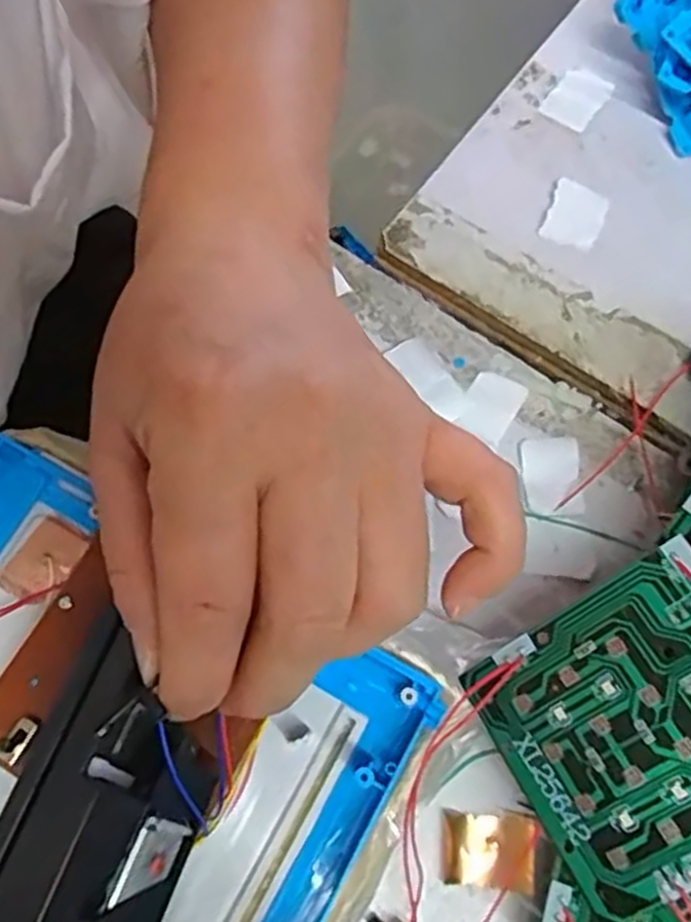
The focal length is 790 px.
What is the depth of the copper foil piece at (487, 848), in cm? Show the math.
Endpoints: (441, 854), (543, 854)
True size ≈ 3.2 cm
Size in pixels = 543 − 441 = 102 px
Depth = focal length × true size ÷ size in pixels = 790 × 3.2 ÷ 102 = 24.8 cm
